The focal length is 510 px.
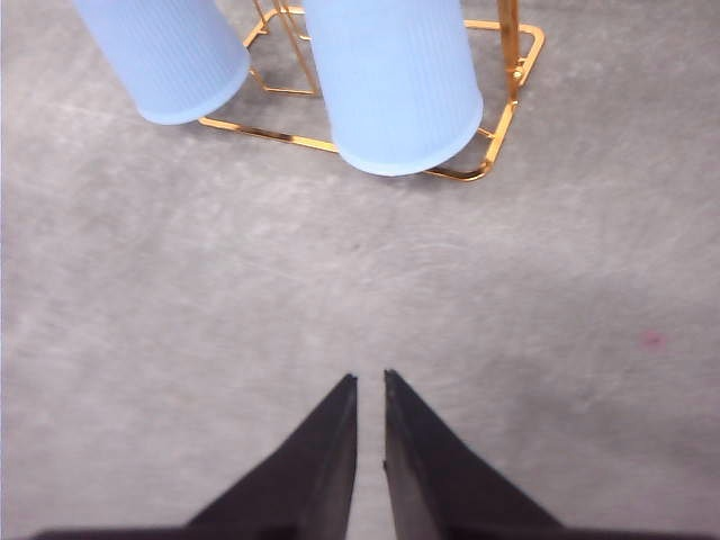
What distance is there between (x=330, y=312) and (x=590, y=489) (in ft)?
0.488

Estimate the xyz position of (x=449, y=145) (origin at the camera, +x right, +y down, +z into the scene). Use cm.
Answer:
(4.0, -6.2, 25.5)

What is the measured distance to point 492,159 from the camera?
0.984ft

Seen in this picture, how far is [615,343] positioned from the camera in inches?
9.29

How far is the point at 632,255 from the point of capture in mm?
254

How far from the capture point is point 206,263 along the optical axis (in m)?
0.320

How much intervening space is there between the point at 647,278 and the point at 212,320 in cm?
23.3

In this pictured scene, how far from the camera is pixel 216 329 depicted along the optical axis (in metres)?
0.295

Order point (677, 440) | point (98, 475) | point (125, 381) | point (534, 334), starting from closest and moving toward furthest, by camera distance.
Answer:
point (677, 440), point (534, 334), point (98, 475), point (125, 381)

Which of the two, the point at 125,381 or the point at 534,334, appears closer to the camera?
the point at 534,334

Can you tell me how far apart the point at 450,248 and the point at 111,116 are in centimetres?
31.1

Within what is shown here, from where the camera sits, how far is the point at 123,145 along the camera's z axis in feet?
1.300

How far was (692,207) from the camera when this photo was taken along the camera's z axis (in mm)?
258

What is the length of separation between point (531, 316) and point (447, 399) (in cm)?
5.9

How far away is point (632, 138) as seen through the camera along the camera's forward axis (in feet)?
0.934

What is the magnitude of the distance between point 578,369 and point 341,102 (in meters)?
0.167

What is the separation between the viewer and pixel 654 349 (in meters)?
0.231

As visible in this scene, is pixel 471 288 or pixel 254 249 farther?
pixel 254 249

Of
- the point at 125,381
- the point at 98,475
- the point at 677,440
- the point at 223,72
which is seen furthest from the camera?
the point at 223,72

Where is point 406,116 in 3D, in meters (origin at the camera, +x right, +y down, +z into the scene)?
(0.017, -0.071, 0.238)

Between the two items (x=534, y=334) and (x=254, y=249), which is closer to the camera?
(x=534, y=334)

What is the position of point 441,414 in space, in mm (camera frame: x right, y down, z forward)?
(34, 69, 240)

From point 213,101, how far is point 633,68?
0.257 metres
